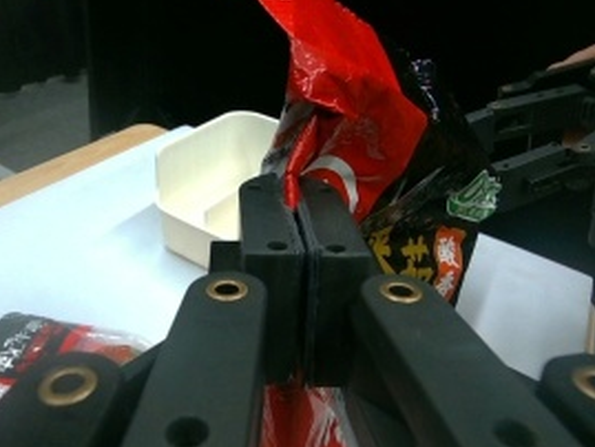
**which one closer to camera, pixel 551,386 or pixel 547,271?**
Pixel 551,386

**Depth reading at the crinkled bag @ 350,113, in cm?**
Approximately 11.0cm

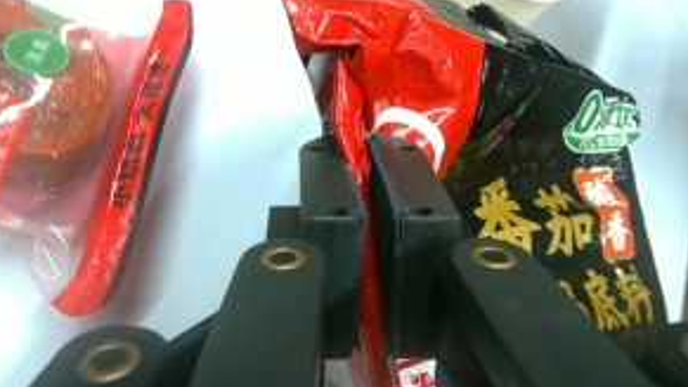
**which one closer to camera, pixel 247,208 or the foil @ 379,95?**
The foil @ 379,95

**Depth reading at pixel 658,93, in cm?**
Approximately 30.1cm

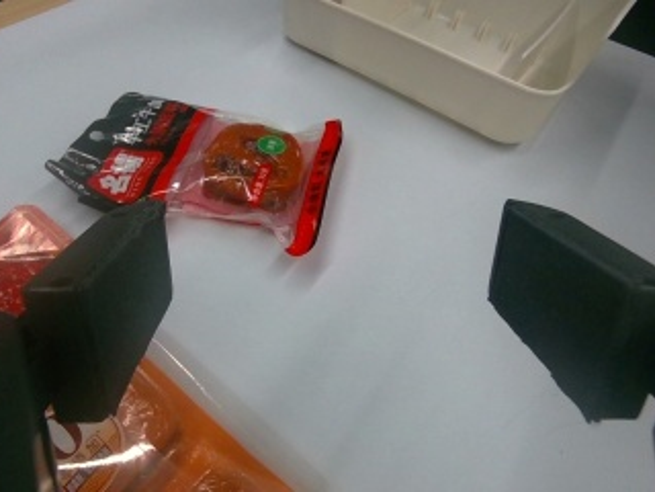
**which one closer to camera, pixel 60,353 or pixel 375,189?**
Pixel 60,353

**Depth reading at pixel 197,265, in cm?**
Approximately 23.4cm

